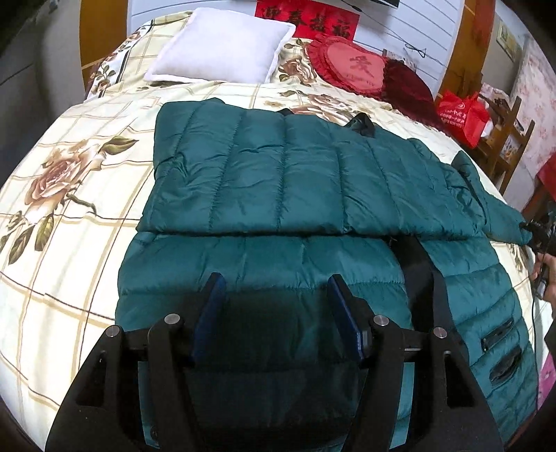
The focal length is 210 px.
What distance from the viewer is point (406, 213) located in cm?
16.2

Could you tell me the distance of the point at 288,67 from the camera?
0.69 m

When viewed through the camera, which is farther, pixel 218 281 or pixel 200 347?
pixel 218 281

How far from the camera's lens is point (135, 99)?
37.8cm

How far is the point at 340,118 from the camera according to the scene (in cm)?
40.5

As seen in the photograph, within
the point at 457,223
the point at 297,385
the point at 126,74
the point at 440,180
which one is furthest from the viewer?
the point at 126,74

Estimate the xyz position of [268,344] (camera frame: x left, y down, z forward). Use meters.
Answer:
(0.004, 0.063, 0.104)

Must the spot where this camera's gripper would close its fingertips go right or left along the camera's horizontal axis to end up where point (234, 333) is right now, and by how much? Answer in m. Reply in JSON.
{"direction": "left", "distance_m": 0.022}

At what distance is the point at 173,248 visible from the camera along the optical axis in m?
0.13

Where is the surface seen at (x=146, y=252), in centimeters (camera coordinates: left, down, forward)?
(8.8, 1.7, 12.7)

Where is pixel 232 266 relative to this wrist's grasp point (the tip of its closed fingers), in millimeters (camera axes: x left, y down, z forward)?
(26, -10, 1)

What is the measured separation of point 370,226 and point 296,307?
85mm

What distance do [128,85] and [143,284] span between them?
28.89 inches

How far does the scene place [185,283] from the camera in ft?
0.39

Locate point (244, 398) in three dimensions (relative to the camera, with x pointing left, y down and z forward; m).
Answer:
(0.016, 0.088, 0.083)

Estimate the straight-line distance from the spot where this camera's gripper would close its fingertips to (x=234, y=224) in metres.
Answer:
0.05

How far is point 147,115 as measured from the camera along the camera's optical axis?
30.8 cm

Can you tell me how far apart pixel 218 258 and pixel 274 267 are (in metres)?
0.04

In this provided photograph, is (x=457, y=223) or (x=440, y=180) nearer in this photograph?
(x=457, y=223)

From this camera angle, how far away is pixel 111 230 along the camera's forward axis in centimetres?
16.3

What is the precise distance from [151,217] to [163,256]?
36 millimetres

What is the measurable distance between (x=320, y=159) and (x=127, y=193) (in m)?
0.20

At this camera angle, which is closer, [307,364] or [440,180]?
[307,364]

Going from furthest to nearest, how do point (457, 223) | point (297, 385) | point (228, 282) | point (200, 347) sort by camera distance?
point (457, 223)
point (228, 282)
point (297, 385)
point (200, 347)

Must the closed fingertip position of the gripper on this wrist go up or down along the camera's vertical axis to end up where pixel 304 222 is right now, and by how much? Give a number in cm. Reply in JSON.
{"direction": "up", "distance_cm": 3.8}

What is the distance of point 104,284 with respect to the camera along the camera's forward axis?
0.13 metres

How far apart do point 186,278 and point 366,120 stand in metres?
0.35
